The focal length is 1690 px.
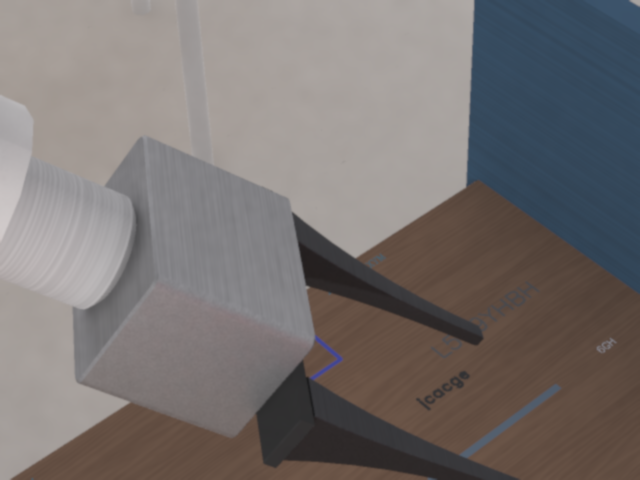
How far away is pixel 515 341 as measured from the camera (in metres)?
1.081

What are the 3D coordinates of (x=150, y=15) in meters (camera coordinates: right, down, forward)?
(-0.254, -0.336, 2.531)

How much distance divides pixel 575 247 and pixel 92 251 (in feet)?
2.071

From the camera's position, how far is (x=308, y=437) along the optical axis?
571 mm

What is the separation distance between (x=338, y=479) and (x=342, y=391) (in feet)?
0.224

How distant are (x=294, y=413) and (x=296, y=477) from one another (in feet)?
1.487

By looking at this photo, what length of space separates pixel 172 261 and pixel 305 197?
1.689m

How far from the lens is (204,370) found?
0.568 meters

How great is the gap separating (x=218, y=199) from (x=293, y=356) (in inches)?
2.56

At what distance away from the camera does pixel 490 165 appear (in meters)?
1.170

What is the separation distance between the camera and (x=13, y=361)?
6.718ft

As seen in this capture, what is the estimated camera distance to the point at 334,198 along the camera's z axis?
7.334 feet

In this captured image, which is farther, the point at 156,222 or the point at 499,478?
the point at 499,478

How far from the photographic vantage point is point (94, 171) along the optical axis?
7.503 ft

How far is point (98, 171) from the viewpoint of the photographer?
2.287 meters

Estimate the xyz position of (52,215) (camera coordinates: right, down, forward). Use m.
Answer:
(-0.087, -0.008, 0.550)

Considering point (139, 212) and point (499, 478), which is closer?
point (139, 212)

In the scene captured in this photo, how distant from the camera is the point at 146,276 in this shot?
54.8cm

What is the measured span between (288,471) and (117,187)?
44.5cm

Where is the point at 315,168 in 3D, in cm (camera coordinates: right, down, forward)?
(-0.6, -9.6, 227.8)

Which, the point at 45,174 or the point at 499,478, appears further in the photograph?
the point at 499,478
